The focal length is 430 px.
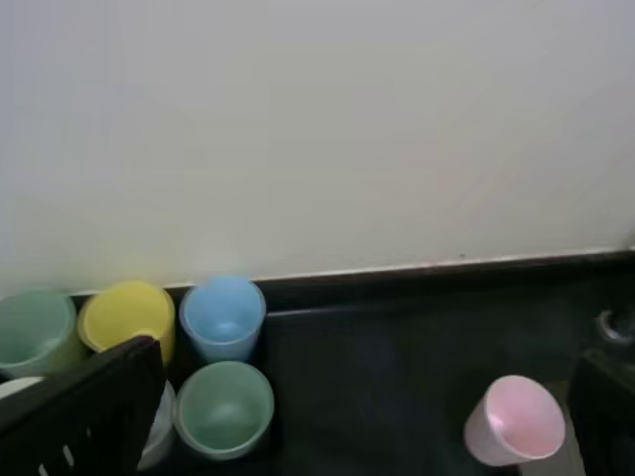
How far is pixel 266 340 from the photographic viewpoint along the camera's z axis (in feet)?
1.683

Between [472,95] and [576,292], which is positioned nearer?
[472,95]

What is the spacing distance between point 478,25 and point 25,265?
0.464m

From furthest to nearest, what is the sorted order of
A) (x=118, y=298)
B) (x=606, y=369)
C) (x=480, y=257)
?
(x=480, y=257) → (x=118, y=298) → (x=606, y=369)

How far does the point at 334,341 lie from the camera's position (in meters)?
0.525

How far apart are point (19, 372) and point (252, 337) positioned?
19.7 cm

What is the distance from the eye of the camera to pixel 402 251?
521 millimetres

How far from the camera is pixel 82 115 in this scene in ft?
1.097

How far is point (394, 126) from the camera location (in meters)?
0.385

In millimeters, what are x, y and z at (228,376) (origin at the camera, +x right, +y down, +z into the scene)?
(-83, 129, 405)

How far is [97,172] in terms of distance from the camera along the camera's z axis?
37.2 centimetres

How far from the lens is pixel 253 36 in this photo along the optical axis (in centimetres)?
31.0

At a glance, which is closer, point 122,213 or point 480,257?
point 122,213

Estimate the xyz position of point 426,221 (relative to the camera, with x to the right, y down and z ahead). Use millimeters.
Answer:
(126, -19, 485)

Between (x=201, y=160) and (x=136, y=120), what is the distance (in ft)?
0.195

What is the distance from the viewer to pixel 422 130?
39.2 centimetres

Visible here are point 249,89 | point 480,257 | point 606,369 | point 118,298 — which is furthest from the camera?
point 480,257

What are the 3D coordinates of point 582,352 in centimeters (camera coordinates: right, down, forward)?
(36.4, 15.7, 56.3)

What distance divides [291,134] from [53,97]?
17.8cm

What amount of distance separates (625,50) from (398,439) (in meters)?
0.440

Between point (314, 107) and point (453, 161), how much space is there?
158 mm

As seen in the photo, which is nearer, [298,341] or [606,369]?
[606,369]

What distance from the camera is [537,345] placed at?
1.851 ft
